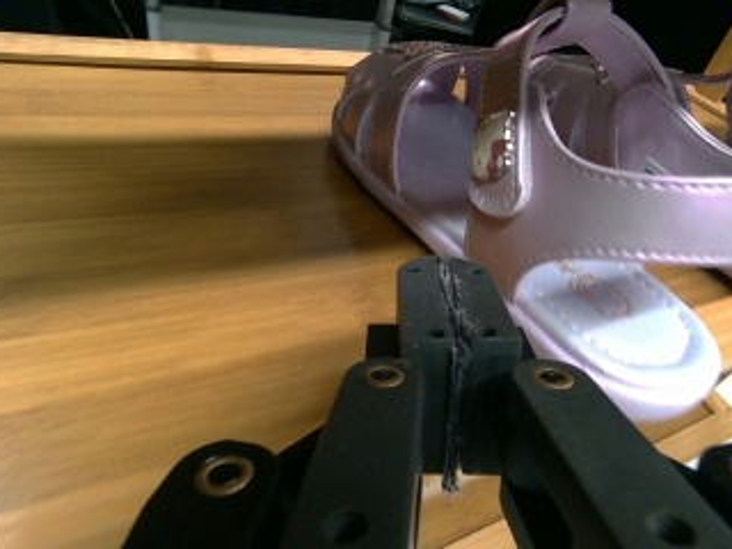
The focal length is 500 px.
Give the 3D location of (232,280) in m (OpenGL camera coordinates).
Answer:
(-0.037, -0.002, -0.141)

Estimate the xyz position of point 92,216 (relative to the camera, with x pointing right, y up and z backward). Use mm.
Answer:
(-79, 17, -149)

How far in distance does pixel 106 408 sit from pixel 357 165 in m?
0.115

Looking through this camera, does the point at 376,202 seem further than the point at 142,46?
No

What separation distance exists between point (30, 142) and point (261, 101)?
8.9 centimetres

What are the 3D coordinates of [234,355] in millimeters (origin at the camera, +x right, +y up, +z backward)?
(-32, -20, -122)

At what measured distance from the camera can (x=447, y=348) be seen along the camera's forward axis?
0.252 ft

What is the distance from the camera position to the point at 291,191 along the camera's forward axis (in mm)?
178

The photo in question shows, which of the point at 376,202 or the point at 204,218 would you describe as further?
the point at 376,202

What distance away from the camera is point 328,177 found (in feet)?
0.621

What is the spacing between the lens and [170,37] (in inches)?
60.80

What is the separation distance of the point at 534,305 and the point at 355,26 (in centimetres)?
185.2

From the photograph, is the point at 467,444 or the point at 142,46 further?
the point at 142,46

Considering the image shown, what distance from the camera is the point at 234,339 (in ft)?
0.413

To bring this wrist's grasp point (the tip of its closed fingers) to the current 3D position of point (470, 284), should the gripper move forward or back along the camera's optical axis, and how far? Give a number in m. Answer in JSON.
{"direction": "back", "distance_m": 0.019}

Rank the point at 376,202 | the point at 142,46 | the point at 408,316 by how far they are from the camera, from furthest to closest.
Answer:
the point at 142,46 → the point at 376,202 → the point at 408,316

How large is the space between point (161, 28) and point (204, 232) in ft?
5.365

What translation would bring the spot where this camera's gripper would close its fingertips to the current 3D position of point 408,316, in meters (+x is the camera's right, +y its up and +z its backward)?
(-0.010, 0.000, 0.028)

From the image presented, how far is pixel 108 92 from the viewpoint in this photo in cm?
20.2

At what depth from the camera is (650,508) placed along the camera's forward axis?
0.048 metres

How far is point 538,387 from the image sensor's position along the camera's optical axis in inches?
2.68

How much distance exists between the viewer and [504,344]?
76mm

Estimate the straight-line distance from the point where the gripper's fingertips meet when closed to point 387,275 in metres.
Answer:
0.044

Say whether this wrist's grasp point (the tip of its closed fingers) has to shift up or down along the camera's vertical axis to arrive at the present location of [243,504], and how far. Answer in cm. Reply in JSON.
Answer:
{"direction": "down", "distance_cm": 1.7}

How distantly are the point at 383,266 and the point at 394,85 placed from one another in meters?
0.065

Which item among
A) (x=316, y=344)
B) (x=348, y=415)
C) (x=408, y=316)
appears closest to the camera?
(x=348, y=415)

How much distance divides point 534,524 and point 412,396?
0.079 feet
